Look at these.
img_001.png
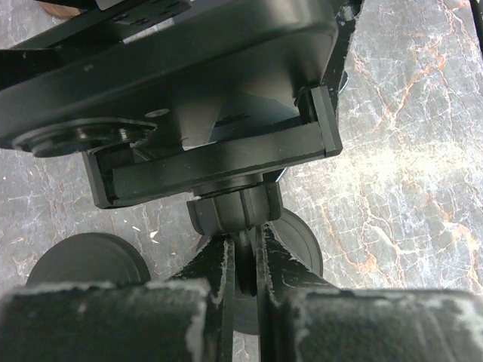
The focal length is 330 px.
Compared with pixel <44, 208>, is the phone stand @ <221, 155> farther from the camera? No
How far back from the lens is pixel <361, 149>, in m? 0.303
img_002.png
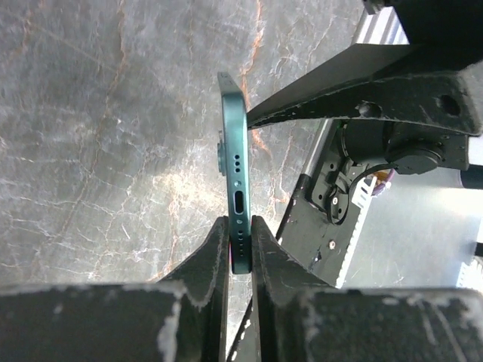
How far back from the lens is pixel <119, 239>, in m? 0.260
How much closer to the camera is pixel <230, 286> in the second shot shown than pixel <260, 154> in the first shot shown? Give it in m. 0.023
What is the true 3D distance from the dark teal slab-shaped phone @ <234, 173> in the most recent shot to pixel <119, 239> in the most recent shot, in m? 0.184
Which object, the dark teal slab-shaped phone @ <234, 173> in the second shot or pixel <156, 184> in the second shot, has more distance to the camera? pixel <156, 184> in the second shot
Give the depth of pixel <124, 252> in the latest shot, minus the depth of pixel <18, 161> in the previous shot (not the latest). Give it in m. -0.073
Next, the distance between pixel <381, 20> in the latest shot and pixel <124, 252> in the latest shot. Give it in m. 0.438
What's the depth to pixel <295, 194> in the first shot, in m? 0.301
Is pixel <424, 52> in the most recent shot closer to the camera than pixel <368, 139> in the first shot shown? Yes
